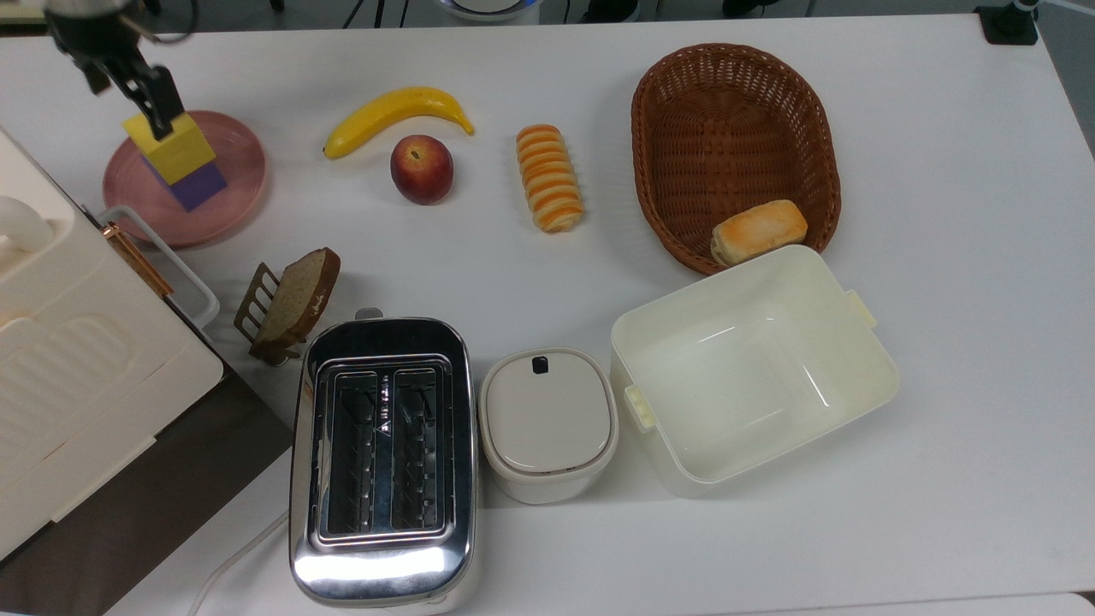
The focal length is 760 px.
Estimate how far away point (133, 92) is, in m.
0.750
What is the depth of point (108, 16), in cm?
67.6
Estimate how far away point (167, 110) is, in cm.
76.1
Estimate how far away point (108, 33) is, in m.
0.687
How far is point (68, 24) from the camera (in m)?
0.671
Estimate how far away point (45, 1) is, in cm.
64.4
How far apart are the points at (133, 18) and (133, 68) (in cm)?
4.8
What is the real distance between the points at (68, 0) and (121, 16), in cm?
5.1
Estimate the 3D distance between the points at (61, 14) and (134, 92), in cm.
9.9
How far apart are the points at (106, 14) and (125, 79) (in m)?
0.081
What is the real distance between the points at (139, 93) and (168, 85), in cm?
4.0
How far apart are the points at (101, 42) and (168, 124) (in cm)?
11.3
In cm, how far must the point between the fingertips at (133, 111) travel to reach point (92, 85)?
4.6
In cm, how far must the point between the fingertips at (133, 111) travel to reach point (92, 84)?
4.6
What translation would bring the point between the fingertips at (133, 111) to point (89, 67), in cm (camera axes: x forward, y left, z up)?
-2.6, 3.1, 3.9
